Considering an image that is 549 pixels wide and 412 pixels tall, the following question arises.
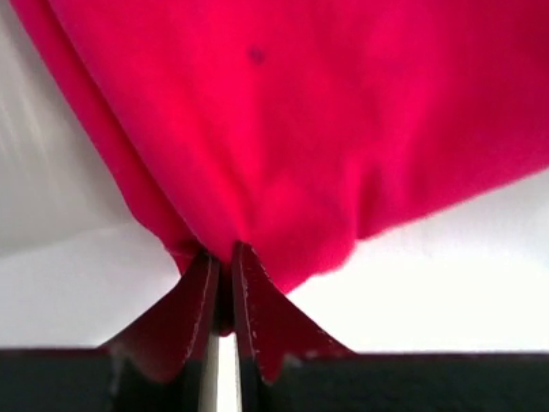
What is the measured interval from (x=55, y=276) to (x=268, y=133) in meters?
0.074

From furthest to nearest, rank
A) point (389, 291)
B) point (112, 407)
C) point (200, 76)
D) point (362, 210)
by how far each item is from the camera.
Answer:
point (389, 291)
point (362, 210)
point (200, 76)
point (112, 407)

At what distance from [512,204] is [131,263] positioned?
0.489 ft

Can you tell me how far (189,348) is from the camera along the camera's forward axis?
76 millimetres

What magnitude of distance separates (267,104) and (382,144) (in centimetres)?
4.0

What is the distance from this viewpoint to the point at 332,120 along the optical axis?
15.5 centimetres

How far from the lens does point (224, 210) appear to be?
144 mm

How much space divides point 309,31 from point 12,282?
109mm

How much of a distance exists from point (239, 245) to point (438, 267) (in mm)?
98

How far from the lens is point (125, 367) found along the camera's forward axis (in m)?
0.035

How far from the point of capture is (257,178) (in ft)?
0.489

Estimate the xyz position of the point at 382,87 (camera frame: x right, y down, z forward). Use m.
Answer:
(0.031, -0.035, 0.160)

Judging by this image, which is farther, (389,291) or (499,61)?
(389,291)

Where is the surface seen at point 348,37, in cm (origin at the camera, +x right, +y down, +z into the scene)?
(2.0, -4.8, 15.2)

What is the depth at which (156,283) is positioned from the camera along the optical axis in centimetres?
16.2

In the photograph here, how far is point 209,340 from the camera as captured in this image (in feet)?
0.266

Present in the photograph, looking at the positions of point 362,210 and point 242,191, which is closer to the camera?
point 242,191

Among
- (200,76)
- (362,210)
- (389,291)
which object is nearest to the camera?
(200,76)

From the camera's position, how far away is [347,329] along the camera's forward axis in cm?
19.9

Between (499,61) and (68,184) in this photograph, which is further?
(499,61)

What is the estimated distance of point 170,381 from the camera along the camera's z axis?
40mm

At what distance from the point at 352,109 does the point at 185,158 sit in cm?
5.2

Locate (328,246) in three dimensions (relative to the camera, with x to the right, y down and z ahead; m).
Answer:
(0.015, 0.013, 0.164)
